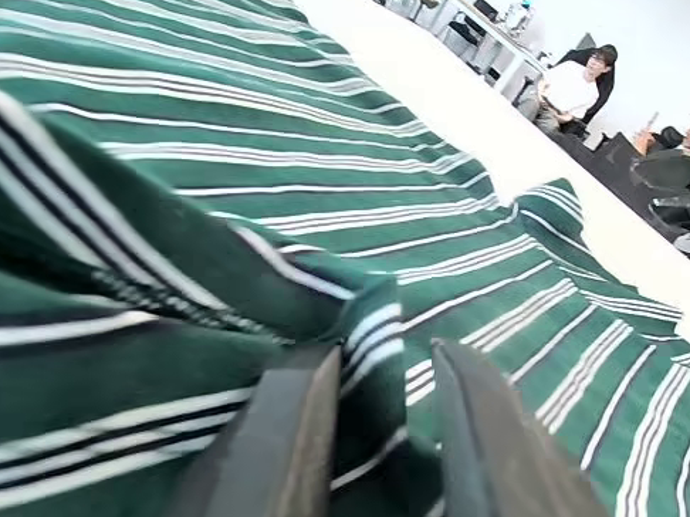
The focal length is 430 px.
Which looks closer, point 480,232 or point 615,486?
point 615,486

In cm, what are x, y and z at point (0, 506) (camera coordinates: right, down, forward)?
(-5.4, 3.9, 6.7)

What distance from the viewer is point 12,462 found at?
72 millimetres

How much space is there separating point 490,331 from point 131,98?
0.158 metres

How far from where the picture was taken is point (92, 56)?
0.169 meters

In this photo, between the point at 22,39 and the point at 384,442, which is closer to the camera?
the point at 384,442

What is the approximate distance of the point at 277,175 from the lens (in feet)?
0.582

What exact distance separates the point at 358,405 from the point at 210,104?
148mm

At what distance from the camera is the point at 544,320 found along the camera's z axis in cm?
20.0

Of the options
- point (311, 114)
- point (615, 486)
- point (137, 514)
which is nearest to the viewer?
point (137, 514)

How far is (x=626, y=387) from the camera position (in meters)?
0.191

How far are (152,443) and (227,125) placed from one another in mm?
135

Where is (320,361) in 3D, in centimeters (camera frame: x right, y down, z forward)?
(-0.5, 1.9, 7.8)

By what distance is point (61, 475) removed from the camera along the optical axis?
0.074m

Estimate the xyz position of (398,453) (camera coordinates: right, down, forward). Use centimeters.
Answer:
(1.1, 4.2, 8.8)

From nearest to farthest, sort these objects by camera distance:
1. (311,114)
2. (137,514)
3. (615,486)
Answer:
(137,514), (615,486), (311,114)

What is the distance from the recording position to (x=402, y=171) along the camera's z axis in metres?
0.255

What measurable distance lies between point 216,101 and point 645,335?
0.270 m

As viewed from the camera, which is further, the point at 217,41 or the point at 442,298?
the point at 217,41

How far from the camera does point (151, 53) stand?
0.196 meters

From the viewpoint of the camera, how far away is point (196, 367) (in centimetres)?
8.9

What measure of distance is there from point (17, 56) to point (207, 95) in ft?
0.207
